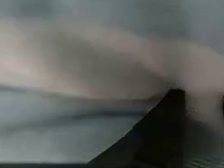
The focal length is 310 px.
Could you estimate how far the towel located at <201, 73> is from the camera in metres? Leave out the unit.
0.099
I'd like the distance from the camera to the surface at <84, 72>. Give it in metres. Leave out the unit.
0.105
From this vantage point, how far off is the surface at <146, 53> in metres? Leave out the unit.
0.099
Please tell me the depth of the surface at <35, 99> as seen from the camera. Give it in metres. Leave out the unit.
0.114
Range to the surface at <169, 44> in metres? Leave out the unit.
0.095
